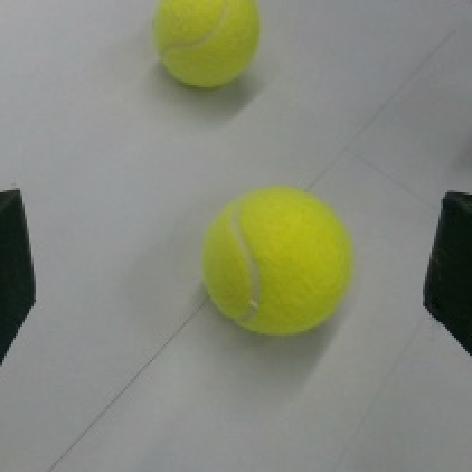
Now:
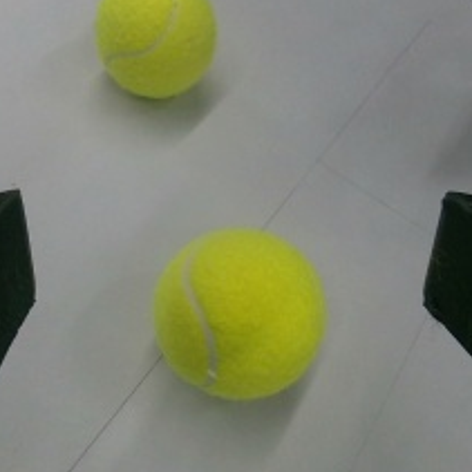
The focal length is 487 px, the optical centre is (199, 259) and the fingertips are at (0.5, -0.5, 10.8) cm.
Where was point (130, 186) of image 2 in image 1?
[178, 161]
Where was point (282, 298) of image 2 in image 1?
[317, 240]
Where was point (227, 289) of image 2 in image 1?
[270, 229]
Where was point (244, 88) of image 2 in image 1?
[282, 82]
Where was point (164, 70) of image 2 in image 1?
[213, 61]
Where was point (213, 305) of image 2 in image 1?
[258, 242]
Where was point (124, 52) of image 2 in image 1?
[179, 43]
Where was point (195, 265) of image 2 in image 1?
[243, 211]
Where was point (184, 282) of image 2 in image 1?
[232, 226]
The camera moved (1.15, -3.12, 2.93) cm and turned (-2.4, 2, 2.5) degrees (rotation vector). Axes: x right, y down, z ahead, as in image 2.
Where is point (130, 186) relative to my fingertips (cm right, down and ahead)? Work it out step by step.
In image 1: (178, 161)
Lens distortion: small
Corrected for the turn = (178, 161) rotated by (2.4, -2, -2.5) degrees = (156, 141)
Parallax in y = 141 − 186 = -45 px
Pixels from centre = 141 − 259 = -118 px
Depth = (focal length × move down − pixels from centre × move ahead) / parallax = (487 × (-3.12) − (-118) × 2.93) / (-45) = (-1519.44 − (-345.74)) / (-45) = -1173.7 / (-45) = 26.1 cm
Right of the camera = (x − centre x) × depth / focal length = (130 − 199) × 26.1 / 487 = -3.7 cm
Down from the camera = (y − centre y) × depth / focal length = (186 − 259) × 26.1 / 487 = -3.9 cm
Offset = (right, down, depth) − fingertips = (-3.7, -3.9, 26.1) − (0.5, -0.5, 10.8) = (-4.2, -3.4, 15.3) cm
Between the fingers? no
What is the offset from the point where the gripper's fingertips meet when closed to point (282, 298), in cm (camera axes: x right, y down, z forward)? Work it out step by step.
In image 1: (317, 240)
Lens distortion: small
Corrected for the turn = (317, 240) rotated by (2.4, -2, -2.5) degrees = (298, 215)
Parallax in y = 215 − 298 = -83 px
Pixels from centre = 215 − 259 = -44 px
Depth = (focal length × move down − pixels from centre × move ahead) / parallax = (487 × (-3.12) − (-44) × 2.93) / (-83) = (-1519.44 − (-128.92)) / (-83) = -1390.52 / (-83) = 16.8 cm
Right of the camera = (x − centre x) × depth / focal length = (282 − 199) × 16.8 / 487 = 2.9 cm
Down from the camera = (y − centre y) × depth / focal length = (298 − 259) × 16.8 / 487 = 1.3 cm
Offset = (right, down, depth) − fingertips = (2.9, 1.3, 16.8) − (0.5, -0.5, 10.8) = (2.4, 1.8, 6.0) cm
Between the fingers? no
